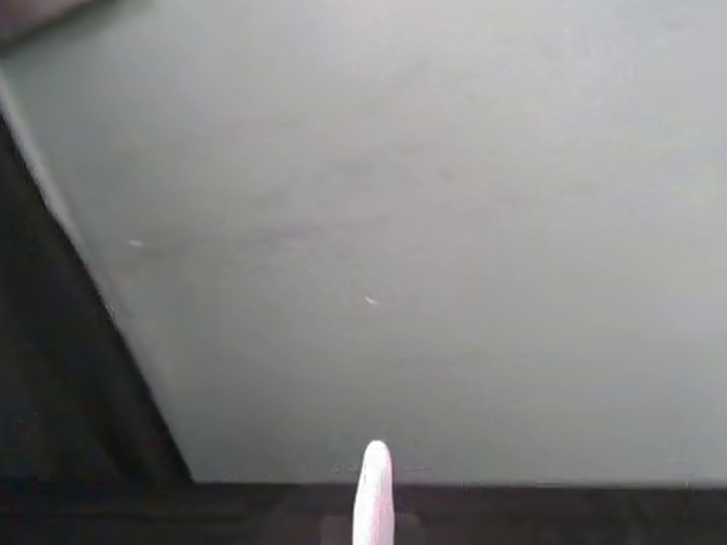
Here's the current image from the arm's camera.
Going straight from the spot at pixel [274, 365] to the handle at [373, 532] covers 771 mm.
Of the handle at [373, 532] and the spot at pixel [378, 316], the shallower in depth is the handle at [373, 532].
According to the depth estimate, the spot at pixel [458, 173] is 711 mm from the camera.
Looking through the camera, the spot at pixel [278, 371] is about 904 mm away.
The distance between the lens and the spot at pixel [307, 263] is 818 mm.
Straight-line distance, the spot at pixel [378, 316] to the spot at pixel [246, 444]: 334 mm.
